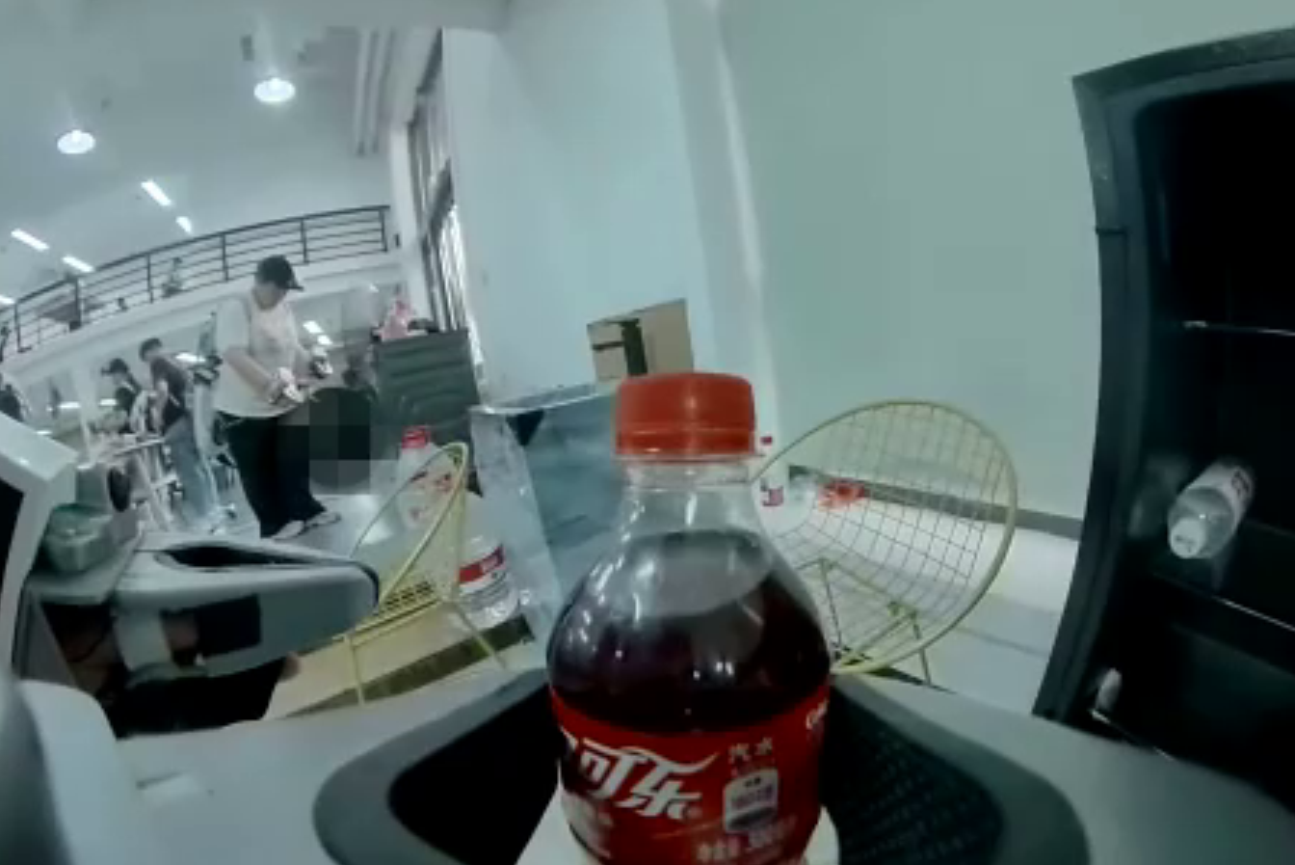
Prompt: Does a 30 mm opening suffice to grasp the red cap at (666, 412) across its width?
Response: Yep

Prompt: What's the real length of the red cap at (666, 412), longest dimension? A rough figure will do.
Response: 30 mm

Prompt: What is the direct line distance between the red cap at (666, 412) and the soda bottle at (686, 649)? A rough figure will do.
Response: 49 mm

